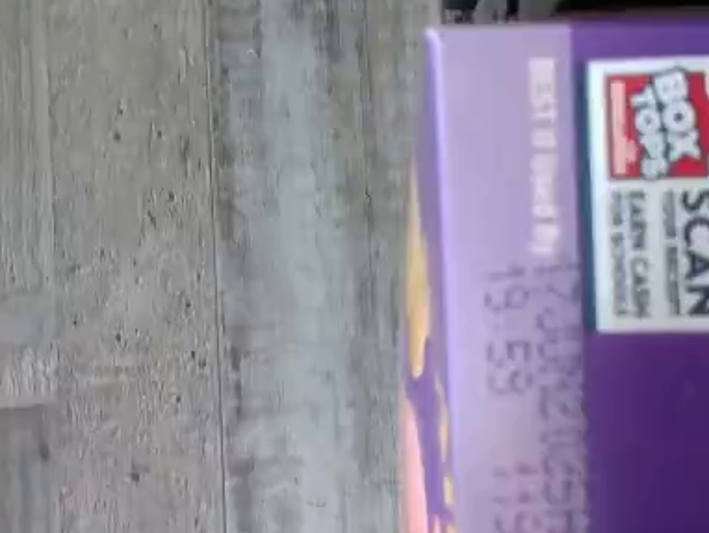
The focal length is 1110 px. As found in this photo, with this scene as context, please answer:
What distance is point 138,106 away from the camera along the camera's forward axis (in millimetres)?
396

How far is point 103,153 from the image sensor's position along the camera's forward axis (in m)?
0.395

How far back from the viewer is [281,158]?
397mm

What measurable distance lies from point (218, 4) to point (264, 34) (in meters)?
0.020

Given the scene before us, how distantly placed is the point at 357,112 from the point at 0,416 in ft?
0.538

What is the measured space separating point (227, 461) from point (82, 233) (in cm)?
9.5

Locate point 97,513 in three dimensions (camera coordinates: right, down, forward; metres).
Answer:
(-0.089, 0.085, 0.388)

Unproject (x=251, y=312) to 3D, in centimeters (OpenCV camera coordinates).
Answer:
(-3.6, 1.6, 39.3)

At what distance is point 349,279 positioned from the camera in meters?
0.395

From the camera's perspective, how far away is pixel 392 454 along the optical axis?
392 mm

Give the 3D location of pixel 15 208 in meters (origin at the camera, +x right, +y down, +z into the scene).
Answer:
(-0.119, -0.020, 0.392)

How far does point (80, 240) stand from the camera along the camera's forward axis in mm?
392

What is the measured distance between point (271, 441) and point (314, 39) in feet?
0.469

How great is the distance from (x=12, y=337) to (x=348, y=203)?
0.414ft

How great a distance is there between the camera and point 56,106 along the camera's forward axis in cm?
39.5

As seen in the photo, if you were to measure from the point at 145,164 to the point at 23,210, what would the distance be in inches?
1.80

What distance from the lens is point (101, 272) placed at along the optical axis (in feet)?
1.286

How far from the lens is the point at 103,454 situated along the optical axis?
0.389 meters
